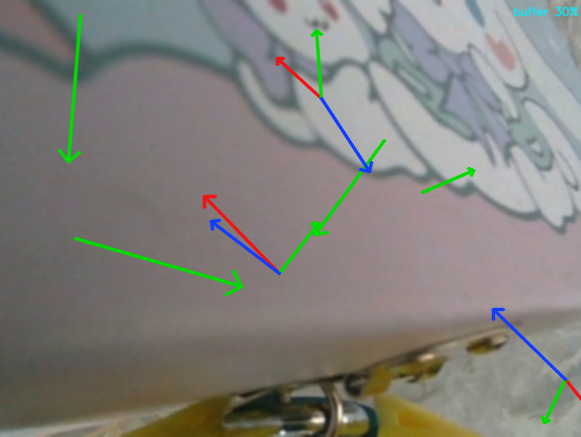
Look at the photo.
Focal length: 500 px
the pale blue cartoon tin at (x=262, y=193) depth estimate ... 2 inches.
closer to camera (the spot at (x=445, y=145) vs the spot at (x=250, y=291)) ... The spot at (x=250, y=291).
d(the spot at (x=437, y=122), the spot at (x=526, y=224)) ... 1 inch.
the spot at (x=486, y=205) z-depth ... 3 inches.
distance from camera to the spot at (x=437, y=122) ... 3 inches.
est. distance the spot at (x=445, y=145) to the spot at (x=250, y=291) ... 2 inches.
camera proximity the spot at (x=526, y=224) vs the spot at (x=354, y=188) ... The spot at (x=354, y=188).
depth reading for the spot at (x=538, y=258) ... 3 inches.
